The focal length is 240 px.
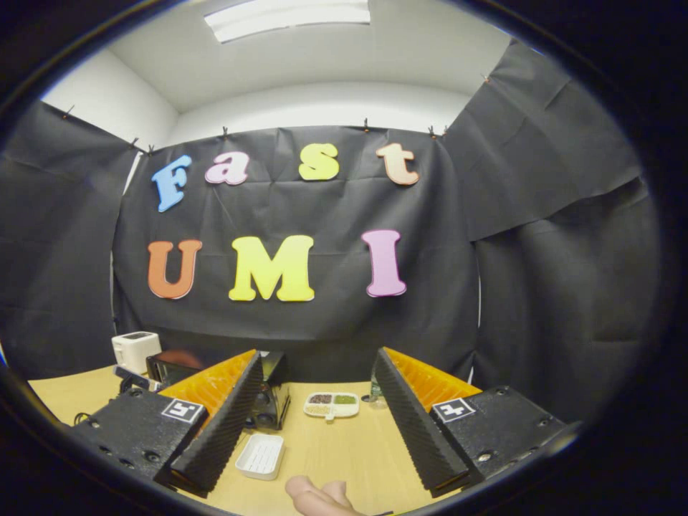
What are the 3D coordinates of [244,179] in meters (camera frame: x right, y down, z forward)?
(-0.477, -0.444, 0.996)

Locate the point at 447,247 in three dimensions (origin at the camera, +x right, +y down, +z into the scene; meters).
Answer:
(0.483, -0.056, 0.995)

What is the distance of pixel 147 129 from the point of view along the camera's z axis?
976 millimetres

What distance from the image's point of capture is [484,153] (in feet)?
2.687

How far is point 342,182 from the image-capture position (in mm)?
1066

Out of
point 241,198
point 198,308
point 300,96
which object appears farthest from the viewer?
point 300,96

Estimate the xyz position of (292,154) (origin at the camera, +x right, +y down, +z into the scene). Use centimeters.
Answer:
(-25.8, -62.2, 107.9)

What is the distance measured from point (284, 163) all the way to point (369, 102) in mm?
888

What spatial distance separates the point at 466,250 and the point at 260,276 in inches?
37.32

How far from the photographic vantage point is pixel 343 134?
3.726 feet

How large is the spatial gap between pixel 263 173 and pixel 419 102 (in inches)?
52.98

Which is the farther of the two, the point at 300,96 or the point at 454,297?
the point at 300,96

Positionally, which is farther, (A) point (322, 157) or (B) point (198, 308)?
(A) point (322, 157)

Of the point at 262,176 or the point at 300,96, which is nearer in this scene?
the point at 262,176

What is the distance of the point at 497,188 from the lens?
0.778 m

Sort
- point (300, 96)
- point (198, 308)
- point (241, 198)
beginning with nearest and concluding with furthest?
point (198, 308)
point (241, 198)
point (300, 96)

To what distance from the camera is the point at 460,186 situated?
1.049 metres

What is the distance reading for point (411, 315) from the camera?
923mm

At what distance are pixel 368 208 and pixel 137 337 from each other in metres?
1.205

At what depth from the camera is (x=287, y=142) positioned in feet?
3.559

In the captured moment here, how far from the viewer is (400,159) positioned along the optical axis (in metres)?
1.103

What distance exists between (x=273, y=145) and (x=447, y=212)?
38.75 inches

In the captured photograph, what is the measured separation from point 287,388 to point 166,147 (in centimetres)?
164.7
